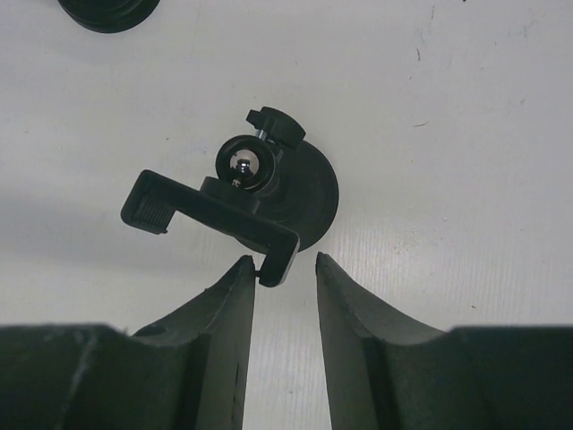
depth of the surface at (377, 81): 33 cm
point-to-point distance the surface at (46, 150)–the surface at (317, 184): 28 cm
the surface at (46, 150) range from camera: 35 cm
